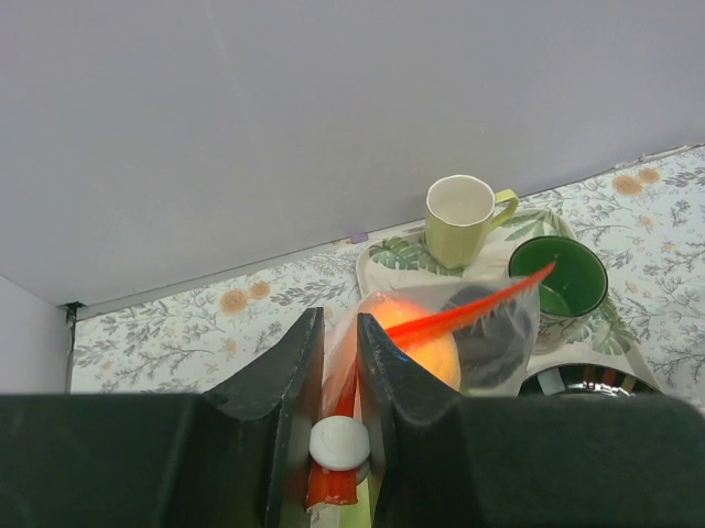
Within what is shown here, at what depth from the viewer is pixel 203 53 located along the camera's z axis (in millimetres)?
394

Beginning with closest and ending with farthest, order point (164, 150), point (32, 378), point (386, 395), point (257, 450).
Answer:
point (257, 450) < point (386, 395) < point (164, 150) < point (32, 378)

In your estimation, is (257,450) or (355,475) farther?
(355,475)

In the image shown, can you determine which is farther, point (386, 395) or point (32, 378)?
point (32, 378)

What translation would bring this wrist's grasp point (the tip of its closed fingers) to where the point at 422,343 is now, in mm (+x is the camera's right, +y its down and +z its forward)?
(38, 18, 54)

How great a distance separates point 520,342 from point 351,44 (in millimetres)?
331

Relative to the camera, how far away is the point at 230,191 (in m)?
0.54

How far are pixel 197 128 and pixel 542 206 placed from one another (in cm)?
49.4

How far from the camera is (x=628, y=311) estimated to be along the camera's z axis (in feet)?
1.80

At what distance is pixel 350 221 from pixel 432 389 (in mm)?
571

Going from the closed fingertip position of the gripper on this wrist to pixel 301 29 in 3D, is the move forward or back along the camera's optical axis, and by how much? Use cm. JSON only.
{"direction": "forward", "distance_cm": 24.8}

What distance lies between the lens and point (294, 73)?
0.43 metres

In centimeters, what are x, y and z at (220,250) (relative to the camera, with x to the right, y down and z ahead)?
(-17.9, -2.6, 63.0)

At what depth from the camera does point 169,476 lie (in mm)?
30

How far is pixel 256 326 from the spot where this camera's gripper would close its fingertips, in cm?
46.9

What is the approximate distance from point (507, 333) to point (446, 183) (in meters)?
0.34

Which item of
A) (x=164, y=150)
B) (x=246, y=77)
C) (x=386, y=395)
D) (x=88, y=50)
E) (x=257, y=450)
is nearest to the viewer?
(x=257, y=450)

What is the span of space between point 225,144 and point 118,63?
0.13 m

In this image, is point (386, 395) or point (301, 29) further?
point (301, 29)

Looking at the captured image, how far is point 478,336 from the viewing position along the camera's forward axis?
0.759ft

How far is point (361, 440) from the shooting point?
9.9cm

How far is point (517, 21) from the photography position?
438 millimetres

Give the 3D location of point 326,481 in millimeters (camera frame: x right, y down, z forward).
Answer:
(-4, 47, 95)

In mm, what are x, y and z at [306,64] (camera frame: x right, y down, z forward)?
(-37, -202, 426)

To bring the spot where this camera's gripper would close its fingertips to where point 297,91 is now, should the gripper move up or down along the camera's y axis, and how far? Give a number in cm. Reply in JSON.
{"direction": "up", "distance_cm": 20.2}

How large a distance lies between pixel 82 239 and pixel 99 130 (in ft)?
0.58

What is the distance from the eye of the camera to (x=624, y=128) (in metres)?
0.61
